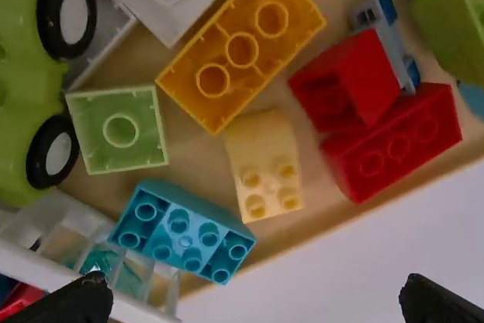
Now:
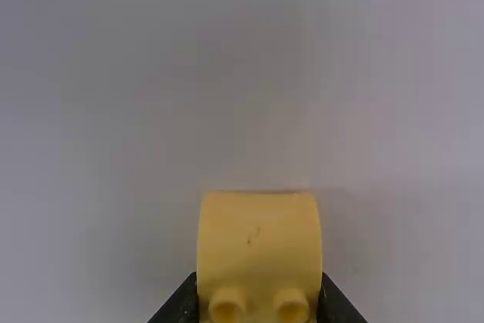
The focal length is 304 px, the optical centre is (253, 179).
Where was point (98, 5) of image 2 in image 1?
out of view
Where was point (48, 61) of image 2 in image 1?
out of view
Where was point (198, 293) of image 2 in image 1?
on the gripper
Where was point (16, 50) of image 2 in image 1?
out of view
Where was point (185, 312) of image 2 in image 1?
on the gripper
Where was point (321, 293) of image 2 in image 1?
on the gripper
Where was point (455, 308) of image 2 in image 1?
out of view
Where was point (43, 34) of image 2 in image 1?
out of view
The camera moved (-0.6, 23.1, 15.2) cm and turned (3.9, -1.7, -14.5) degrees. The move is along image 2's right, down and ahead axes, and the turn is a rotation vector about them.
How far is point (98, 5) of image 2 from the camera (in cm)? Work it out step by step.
In image 1: out of view, so can't triangulate
Depth by eye ≈ 7.5 cm
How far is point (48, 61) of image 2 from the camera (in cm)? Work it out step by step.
In image 1: out of view, so can't triangulate
Depth by eye ≈ 7.8 cm
